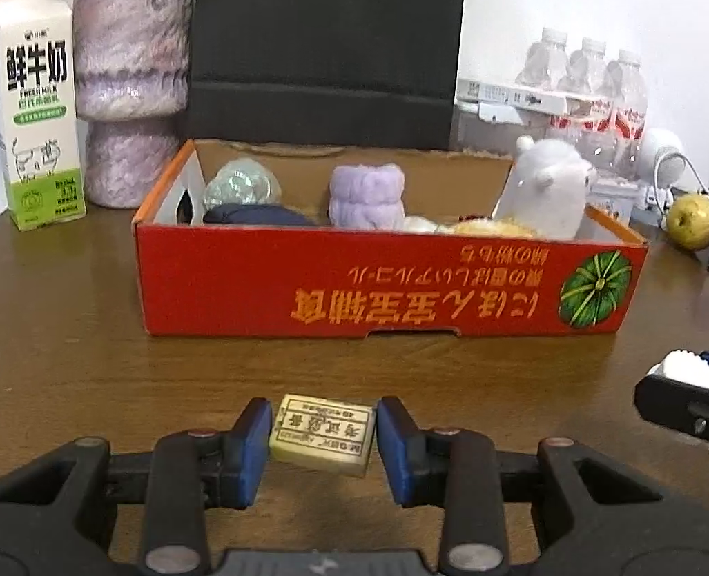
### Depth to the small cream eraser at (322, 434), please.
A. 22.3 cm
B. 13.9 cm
B. 13.9 cm

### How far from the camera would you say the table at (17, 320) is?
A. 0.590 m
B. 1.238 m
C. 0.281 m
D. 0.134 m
C. 0.281 m

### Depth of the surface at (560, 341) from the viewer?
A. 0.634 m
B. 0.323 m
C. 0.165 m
B. 0.323 m

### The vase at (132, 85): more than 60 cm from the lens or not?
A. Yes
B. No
B. No

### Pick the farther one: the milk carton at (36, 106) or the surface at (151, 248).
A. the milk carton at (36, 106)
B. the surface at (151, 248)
A. the milk carton at (36, 106)

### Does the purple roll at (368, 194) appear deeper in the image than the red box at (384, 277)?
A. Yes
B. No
A. Yes

